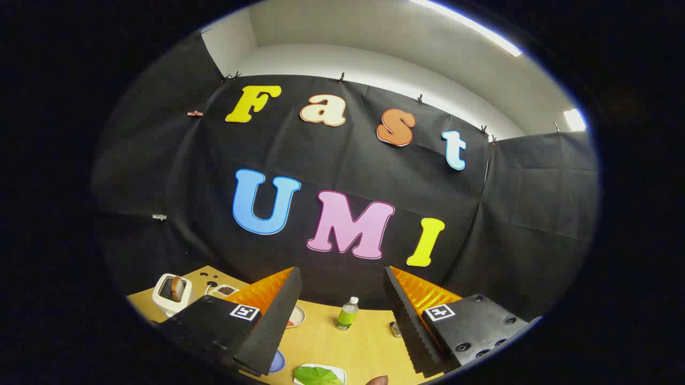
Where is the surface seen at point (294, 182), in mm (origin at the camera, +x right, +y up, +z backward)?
(-238, 87, -754)

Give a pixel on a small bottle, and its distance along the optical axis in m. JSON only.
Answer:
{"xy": [347, 313], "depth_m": 0.492}

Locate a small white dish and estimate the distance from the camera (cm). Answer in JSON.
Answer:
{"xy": [296, 316], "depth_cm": 54.6}

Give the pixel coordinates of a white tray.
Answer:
(337,370)

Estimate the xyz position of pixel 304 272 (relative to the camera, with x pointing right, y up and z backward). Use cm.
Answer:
(-20.3, -39.4, -74.4)

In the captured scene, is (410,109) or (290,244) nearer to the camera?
(290,244)

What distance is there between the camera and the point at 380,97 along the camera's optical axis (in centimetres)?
81.2

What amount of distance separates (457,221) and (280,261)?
94.9cm

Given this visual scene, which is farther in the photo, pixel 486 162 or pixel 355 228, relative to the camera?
pixel 486 162

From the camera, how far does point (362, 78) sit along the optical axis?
0.857 meters

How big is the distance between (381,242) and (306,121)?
2.516 ft

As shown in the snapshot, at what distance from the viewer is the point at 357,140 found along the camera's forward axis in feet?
2.593

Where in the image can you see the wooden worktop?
[343, 348]

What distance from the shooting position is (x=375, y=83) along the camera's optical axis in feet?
2.825

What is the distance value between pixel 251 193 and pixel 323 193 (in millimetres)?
349

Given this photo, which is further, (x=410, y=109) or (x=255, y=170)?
(x=410, y=109)

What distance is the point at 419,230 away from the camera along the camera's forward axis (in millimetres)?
801

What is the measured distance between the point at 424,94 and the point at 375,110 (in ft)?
1.517

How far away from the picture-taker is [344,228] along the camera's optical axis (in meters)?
0.766

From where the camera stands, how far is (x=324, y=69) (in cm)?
84.4

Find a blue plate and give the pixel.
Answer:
(278,361)

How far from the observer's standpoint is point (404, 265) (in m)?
0.789

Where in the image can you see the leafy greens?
[316,376]
